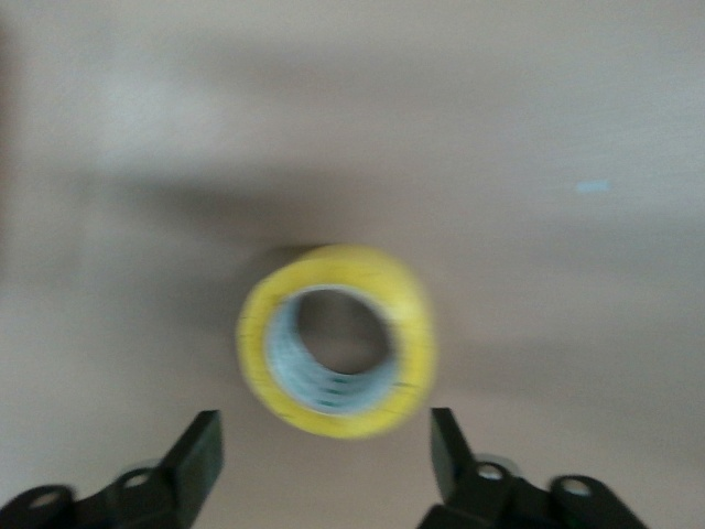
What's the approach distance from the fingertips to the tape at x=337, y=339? 4.9 in.
